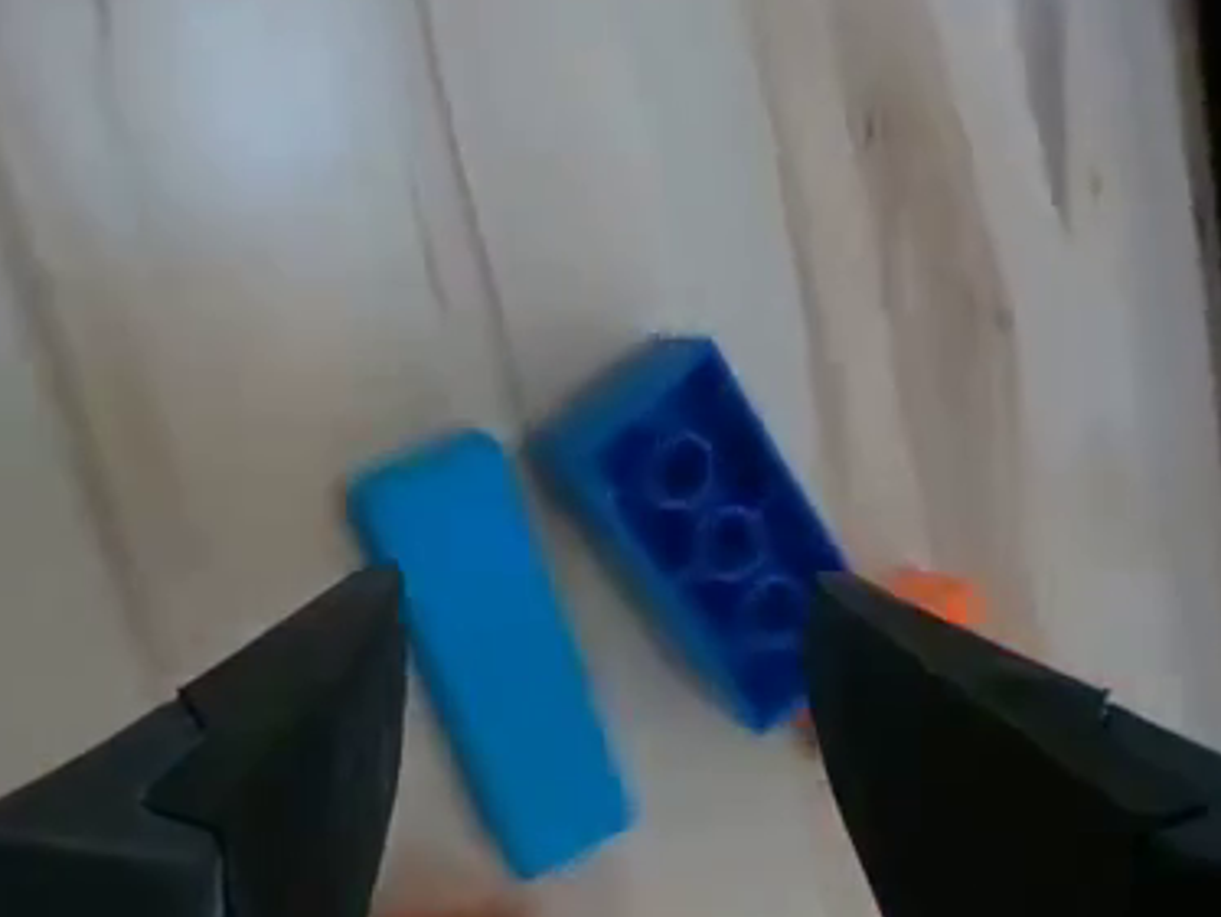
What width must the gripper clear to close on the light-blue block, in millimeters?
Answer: Maybe 26 millimeters.
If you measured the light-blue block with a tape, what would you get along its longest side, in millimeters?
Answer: Roughly 77 millimeters at its longest.
